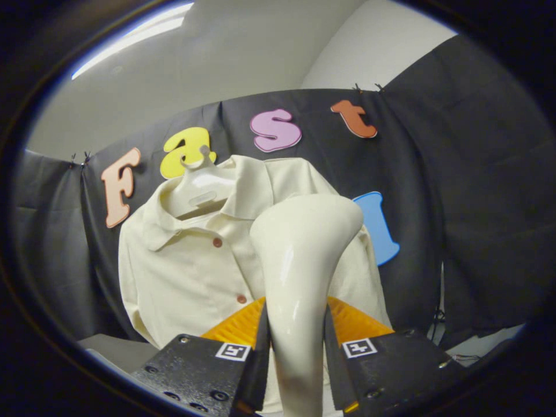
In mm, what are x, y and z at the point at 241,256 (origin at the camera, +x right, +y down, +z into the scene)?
(-47, 70, 234)

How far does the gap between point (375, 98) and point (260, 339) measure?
47.65 inches

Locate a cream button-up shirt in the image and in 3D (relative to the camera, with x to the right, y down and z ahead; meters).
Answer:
[183, 272], at (-0.132, 0.098, 0.224)

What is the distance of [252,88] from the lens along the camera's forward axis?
5.378ft

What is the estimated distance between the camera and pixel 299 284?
0.105m

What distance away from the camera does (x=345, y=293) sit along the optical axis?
0.761ft

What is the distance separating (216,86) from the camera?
1425 millimetres

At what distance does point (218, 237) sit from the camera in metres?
0.236

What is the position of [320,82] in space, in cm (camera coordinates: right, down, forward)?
(36.7, -142.3, 142.7)

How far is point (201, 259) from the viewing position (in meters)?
0.231

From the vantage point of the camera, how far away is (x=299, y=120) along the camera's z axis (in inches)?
27.81

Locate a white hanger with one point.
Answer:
[201,188]

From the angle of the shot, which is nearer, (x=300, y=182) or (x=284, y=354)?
(x=284, y=354)

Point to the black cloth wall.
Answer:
[474,202]

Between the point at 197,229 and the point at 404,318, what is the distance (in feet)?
2.753

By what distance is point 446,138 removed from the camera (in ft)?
1.763

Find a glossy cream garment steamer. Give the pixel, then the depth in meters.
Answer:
[299,260], 0.112 meters

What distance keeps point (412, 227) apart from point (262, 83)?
205.7 cm

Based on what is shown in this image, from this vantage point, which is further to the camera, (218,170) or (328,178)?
(328,178)

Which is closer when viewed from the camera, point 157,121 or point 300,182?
point 300,182

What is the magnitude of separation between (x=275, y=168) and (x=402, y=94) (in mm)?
991
